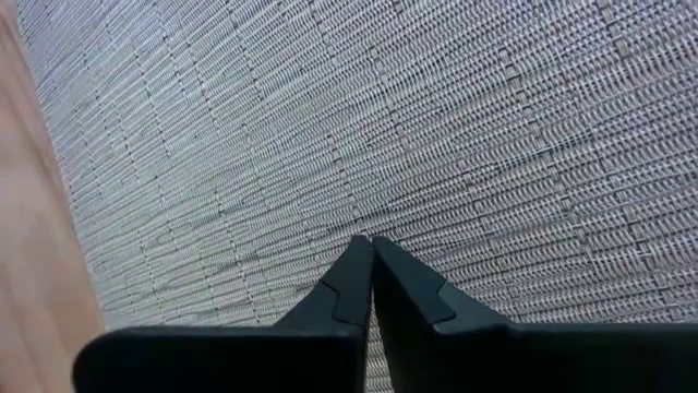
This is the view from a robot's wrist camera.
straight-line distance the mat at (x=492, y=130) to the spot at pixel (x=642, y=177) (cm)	3.6
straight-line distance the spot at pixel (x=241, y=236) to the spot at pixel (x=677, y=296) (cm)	13.4
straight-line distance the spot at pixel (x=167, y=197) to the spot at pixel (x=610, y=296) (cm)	16.6
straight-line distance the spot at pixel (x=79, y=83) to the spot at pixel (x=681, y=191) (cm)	24.8
